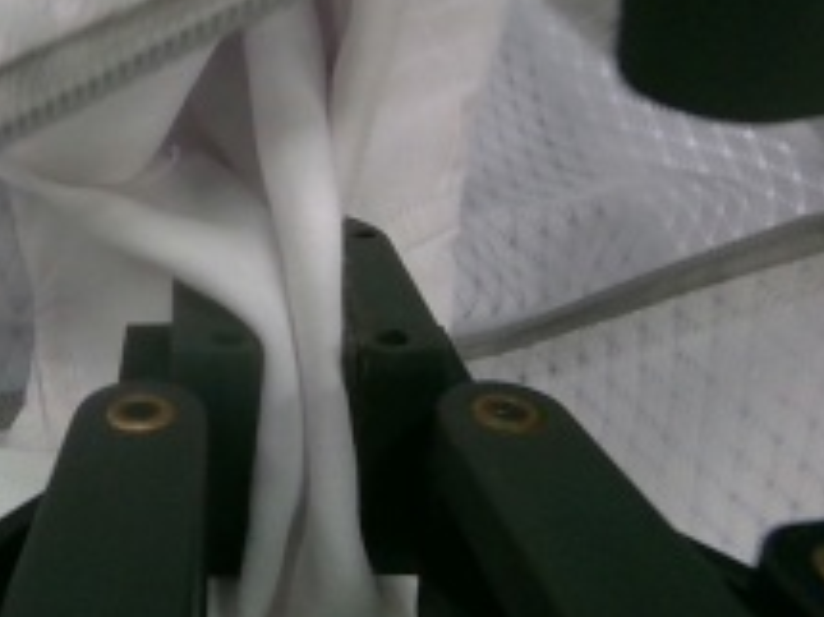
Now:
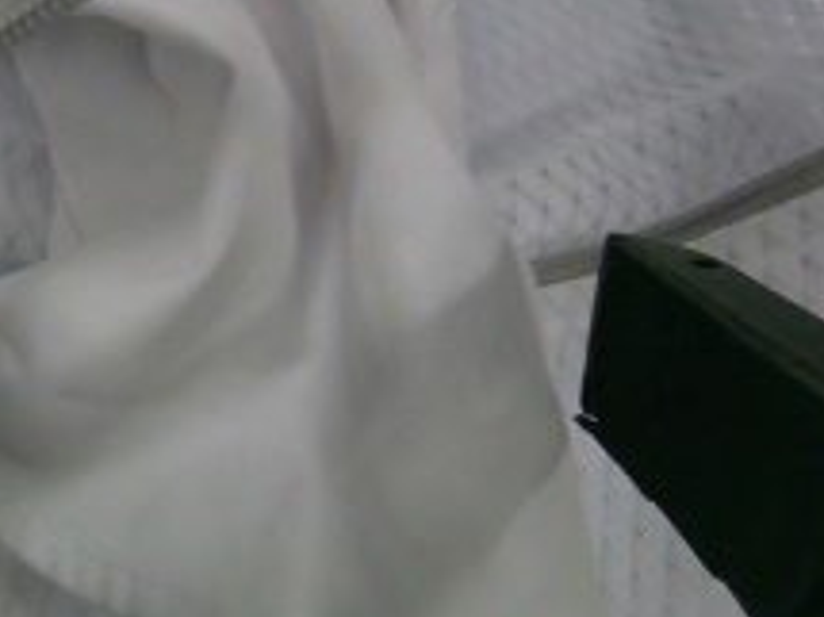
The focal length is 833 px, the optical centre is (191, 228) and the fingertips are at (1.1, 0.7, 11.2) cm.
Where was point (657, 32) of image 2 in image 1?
[543, 132]
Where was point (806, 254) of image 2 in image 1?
[643, 363]
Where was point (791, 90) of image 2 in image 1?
[650, 202]
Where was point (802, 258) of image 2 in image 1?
[640, 366]
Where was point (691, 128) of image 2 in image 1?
[560, 230]
